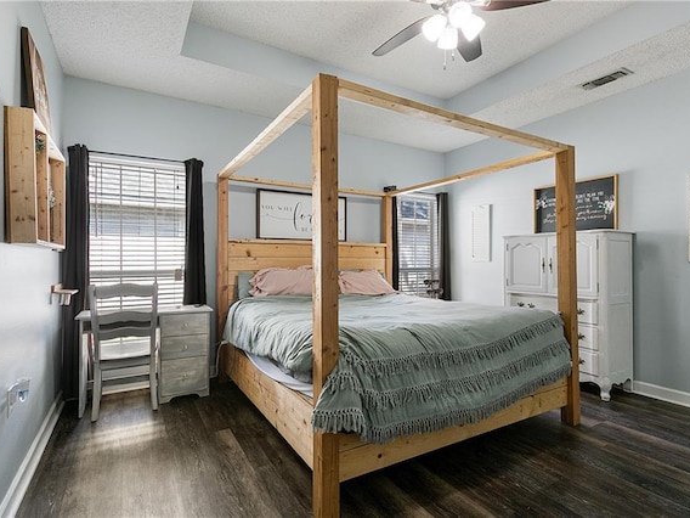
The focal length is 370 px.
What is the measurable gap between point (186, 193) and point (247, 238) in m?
0.71

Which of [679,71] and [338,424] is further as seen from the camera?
[679,71]

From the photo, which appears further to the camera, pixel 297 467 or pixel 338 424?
pixel 297 467

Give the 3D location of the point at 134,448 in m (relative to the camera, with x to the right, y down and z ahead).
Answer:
(-1.27, 1.14, 2.23)

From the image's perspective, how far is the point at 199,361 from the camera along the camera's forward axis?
305cm

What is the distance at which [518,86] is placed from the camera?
11.3 ft

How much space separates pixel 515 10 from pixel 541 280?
2.23 m

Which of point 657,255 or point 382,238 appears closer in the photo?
point 657,255

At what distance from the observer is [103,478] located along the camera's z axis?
191cm

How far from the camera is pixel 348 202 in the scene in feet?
14.8

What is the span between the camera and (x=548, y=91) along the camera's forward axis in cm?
343

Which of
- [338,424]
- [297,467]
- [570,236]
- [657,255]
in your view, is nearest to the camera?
[338,424]

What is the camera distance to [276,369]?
2.20m

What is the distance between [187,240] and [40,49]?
1653 mm

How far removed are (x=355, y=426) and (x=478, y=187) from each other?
3.99m

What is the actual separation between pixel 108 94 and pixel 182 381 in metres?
2.56

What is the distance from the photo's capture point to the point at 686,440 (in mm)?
2449

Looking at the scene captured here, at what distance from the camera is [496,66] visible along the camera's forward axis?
3480 millimetres

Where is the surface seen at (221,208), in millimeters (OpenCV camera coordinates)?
(-1161, -471, 3483)

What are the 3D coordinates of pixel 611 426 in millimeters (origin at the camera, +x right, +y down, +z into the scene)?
(1849, 1162, 2657)

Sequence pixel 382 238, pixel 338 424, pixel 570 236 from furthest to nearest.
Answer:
pixel 382 238
pixel 570 236
pixel 338 424

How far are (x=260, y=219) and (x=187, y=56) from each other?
1.59m

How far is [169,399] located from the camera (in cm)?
293
